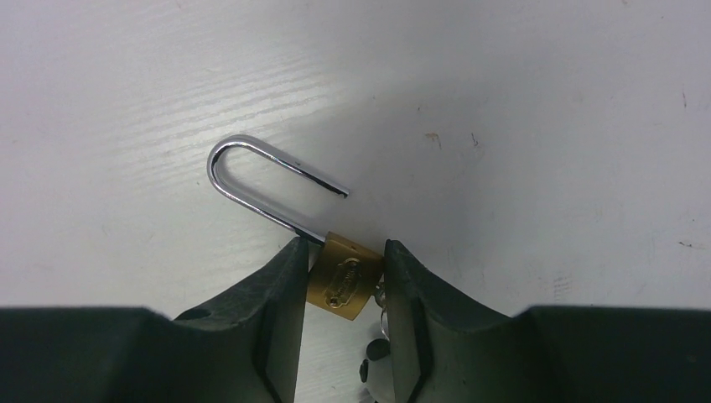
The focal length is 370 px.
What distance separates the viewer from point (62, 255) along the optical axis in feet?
0.490

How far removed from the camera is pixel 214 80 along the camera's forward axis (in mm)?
130

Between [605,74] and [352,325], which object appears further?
[352,325]

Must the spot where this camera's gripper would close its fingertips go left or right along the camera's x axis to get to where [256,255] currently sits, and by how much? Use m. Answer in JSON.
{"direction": "left", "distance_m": 0.037}

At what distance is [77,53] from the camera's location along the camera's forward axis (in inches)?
4.96

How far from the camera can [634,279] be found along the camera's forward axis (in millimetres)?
159

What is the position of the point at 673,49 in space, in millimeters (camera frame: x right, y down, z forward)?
(116, -55, 130)

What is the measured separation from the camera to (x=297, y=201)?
0.144 metres

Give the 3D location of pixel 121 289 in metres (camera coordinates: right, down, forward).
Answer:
(-0.099, 0.038, 0.155)

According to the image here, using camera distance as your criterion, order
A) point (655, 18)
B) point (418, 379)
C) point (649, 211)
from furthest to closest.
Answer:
point (649, 211) > point (655, 18) > point (418, 379)

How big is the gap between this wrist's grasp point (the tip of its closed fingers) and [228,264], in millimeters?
50

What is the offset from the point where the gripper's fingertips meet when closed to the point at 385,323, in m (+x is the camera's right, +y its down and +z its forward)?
(0.017, 0.036, 0.012)

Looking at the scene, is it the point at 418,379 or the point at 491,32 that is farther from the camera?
the point at 491,32

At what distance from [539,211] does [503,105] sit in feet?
0.153

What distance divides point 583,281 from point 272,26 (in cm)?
16.4

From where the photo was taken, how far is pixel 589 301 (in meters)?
0.162

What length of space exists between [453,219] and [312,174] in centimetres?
6.0

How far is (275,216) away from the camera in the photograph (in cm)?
14.5

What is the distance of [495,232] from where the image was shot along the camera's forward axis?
0.150 meters

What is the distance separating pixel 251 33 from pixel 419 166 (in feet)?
0.253

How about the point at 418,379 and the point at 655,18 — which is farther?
the point at 655,18

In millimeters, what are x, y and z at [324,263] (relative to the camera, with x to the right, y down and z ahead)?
(-11, 24, 142)

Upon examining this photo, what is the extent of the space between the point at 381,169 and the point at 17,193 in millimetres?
143

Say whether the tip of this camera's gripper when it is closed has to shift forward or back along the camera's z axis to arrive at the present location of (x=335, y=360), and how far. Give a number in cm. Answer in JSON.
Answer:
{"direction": "forward", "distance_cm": 1.9}

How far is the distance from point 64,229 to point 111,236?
1.9 cm

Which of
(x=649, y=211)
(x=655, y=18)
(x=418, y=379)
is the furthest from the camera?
(x=649, y=211)

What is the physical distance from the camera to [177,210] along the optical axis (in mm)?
144
